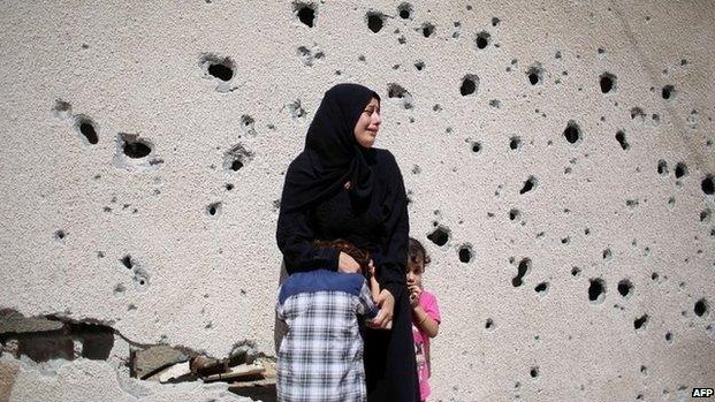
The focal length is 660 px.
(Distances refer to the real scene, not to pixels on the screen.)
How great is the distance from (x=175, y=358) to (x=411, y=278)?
120 cm

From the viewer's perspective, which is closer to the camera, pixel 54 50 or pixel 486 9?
pixel 54 50

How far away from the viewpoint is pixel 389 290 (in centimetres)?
214

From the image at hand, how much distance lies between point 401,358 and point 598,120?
1.74 meters

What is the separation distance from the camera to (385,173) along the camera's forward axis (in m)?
2.27

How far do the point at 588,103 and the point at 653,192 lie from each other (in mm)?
580

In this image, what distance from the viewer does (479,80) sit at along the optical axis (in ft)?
10.0

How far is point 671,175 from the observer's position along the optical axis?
11.1ft

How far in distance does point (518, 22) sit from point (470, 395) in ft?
5.74

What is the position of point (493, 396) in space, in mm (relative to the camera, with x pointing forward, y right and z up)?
(2986, 614, -885)

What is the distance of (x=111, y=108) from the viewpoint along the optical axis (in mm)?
2544

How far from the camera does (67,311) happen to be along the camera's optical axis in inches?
97.1

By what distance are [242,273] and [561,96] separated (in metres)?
1.74

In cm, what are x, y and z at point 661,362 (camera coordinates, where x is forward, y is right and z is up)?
(330, 152, -81)

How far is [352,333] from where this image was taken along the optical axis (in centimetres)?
203

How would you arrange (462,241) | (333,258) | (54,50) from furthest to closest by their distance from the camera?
1. (462,241)
2. (54,50)
3. (333,258)

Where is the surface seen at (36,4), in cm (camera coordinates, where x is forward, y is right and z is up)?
(248, -120, 74)

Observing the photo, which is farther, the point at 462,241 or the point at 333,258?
the point at 462,241

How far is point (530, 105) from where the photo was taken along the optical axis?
3130 mm

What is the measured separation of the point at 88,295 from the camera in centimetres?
249

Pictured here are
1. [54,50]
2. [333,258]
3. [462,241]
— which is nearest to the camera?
[333,258]

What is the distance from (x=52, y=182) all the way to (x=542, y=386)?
2289 mm

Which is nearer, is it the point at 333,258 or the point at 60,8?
the point at 333,258
